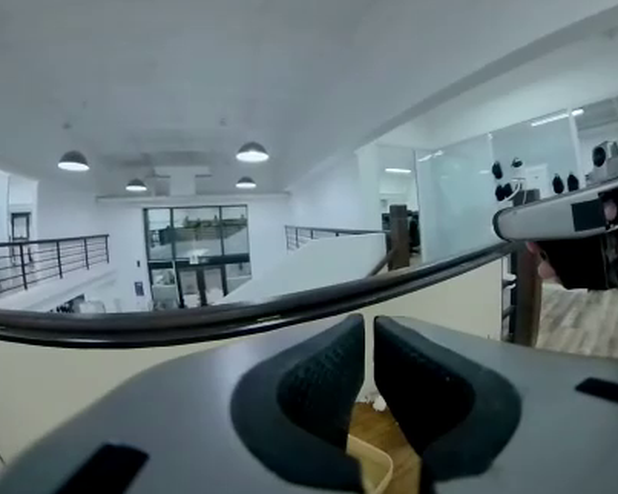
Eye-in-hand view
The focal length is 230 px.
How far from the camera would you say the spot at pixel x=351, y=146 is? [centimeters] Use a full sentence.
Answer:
From the lens, the spot at pixel x=351, y=146 is about 293.4 centimeters away.
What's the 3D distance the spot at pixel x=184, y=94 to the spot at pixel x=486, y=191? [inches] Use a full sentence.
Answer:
The real-world distance between the spot at pixel x=184, y=94 and the spot at pixel x=486, y=191 is approximately 200.8 inches.
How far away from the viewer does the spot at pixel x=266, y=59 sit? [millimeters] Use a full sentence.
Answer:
Along the camera's viewing axis, the spot at pixel x=266, y=59 is 2611 millimeters out.
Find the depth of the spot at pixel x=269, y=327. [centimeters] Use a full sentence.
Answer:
The spot at pixel x=269, y=327 appears at a camera distance of 48.5 centimeters.
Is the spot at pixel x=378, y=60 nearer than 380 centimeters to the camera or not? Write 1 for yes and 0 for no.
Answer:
1
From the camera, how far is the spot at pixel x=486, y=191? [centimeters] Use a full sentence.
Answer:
The distance between the lens and the spot at pixel x=486, y=191 is 273.8 centimeters.
